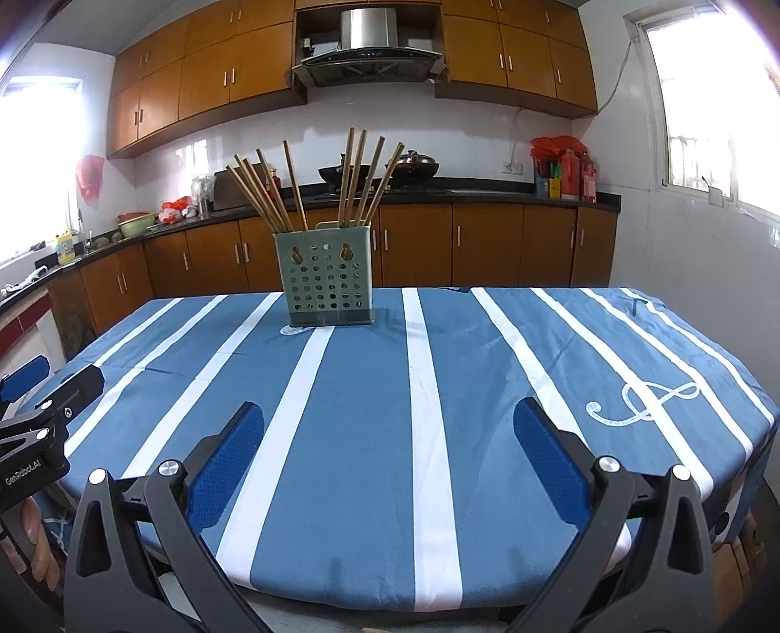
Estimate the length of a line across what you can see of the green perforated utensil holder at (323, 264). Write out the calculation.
Physical span ≈ 12.8 cm
Edge pixels: (281, 276), (371, 272)
Span in the image = √((371 - 281)² + (276 - 272)²) = 90 px
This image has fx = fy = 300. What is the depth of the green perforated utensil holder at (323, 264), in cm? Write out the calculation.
Distance from the camera = focal length × physical span / span in the image = 300 × 12.8 / 90 = 42.7 cm
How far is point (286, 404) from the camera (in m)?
0.279
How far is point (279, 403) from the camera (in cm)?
28.1
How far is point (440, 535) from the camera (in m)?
0.156
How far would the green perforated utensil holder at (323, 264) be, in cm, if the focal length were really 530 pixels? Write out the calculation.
Distance from the camera = focal length × physical span / span in the image = 530 × 12.8 / 90 = 75.4 cm
